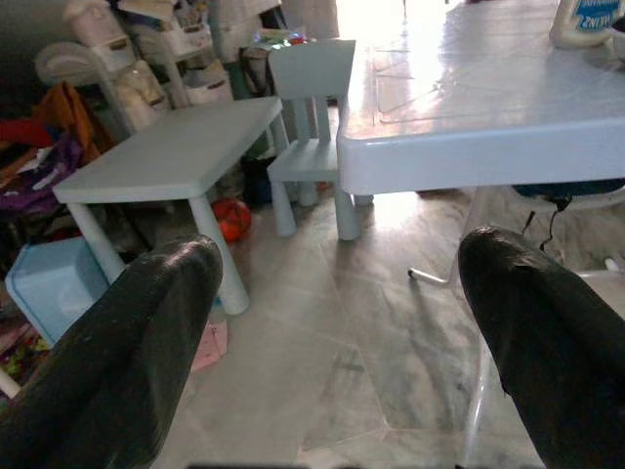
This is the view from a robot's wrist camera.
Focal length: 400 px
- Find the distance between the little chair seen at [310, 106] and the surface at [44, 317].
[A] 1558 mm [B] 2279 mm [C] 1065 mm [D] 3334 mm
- C
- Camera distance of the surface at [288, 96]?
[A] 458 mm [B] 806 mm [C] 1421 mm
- C
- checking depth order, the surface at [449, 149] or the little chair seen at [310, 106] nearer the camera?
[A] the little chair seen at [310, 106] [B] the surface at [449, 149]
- B
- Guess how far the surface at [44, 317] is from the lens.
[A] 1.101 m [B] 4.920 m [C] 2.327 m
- A
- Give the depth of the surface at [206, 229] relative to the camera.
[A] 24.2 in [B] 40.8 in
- B
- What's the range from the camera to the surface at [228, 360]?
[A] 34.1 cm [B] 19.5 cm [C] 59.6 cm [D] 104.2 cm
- D
